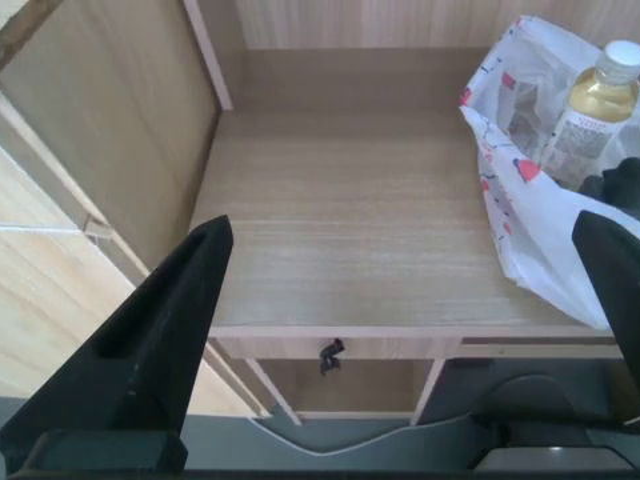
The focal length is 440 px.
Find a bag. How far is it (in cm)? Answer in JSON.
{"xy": [515, 92], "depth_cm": 57.3}
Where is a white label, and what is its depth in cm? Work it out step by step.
Position in the image: (580, 138)
Opposite edges: (554, 128), (599, 156)
Apparent size = √((599 - 554)² + (156 - 128)²) = 53 px
Physical size ≈ 5.5 cm
Depth = focal length × physical size / apparent size = 440 × 5.5 / 53 = 45.7 cm
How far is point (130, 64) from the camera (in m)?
0.415
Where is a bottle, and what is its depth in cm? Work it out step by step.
Position in the image: (604, 91)
Opposite edges: (568, 95), (621, 128)
Apparent size = √((621 - 568)² + (128 - 95)²) = 62 px
Physical size ≈ 6.0 cm
Depth = focal length × physical size / apparent size = 440 × 6.0 / 62 = 42.6 cm
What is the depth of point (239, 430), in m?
1.058
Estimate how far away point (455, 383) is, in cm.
112.0
